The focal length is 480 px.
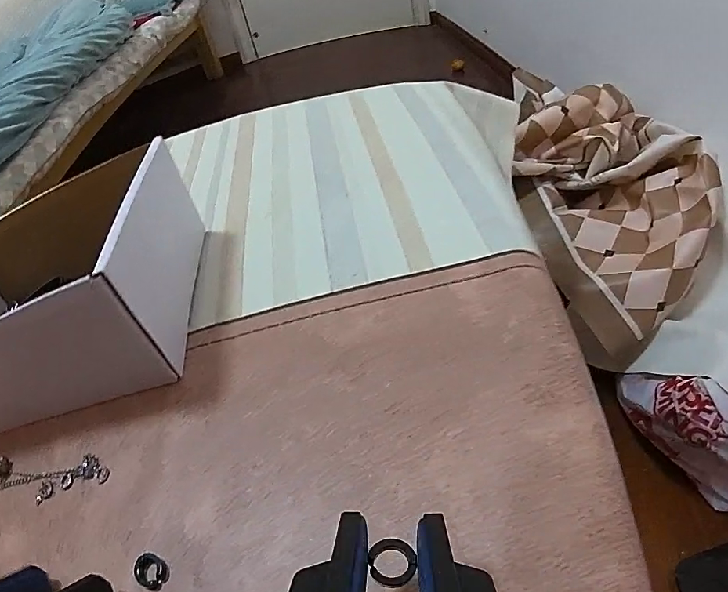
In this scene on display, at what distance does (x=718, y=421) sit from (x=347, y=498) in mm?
453

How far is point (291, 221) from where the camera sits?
28.0 centimetres

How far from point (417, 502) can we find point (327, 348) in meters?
0.079

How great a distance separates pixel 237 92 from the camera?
1878 millimetres

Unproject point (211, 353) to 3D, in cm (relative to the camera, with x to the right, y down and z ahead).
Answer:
(-7.1, 2.5, 21.9)

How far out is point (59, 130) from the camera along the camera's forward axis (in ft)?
2.507

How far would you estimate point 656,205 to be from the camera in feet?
1.886

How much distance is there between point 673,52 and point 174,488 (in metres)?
0.893

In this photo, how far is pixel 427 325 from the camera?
20.6cm

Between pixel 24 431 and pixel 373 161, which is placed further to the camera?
pixel 373 161

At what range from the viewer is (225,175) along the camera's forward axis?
1.127ft

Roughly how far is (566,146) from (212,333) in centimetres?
62.0

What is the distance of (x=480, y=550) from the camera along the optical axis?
13.6cm

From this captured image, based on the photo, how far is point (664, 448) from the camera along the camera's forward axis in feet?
1.612

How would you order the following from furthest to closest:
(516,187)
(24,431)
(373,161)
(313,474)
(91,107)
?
(91,107), (516,187), (373,161), (24,431), (313,474)

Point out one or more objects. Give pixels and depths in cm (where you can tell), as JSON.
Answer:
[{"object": "striped mat", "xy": [332, 201], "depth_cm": 28.6}, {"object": "printed plastic bag", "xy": [700, 437], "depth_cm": 41.4}, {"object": "chain", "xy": [50, 476]}, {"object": "loose black ring", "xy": [152, 568]}, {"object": "checked cloth", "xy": [622, 201], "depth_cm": 63.0}]

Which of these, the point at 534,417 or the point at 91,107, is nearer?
the point at 534,417

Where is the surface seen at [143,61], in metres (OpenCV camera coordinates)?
(-0.631, -0.716, 1.192)
